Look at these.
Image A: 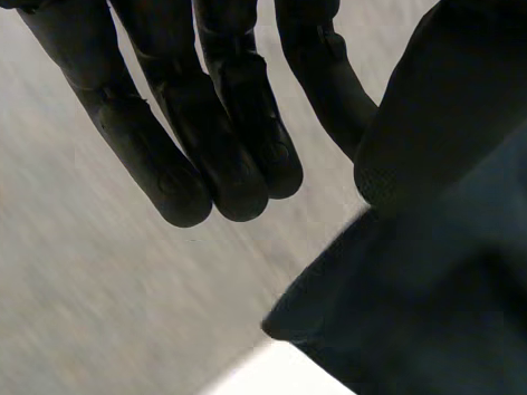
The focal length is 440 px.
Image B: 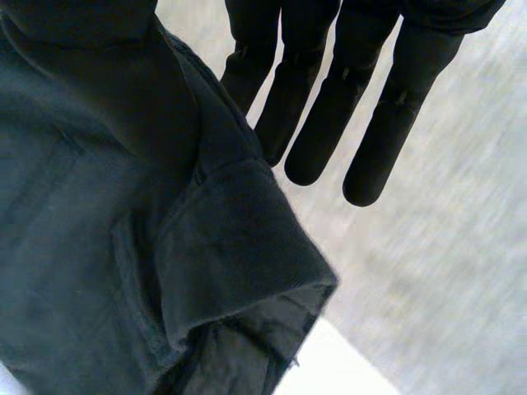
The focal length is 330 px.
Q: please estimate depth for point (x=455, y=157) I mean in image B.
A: 0.532 meters
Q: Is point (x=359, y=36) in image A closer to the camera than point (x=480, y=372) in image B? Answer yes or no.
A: no
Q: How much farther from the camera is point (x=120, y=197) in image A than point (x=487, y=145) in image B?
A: 0.118 meters
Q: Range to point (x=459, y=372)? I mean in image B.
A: 0.548 meters
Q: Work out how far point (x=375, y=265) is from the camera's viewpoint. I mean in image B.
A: 0.598 meters
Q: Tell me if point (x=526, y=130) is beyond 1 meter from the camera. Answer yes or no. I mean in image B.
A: no
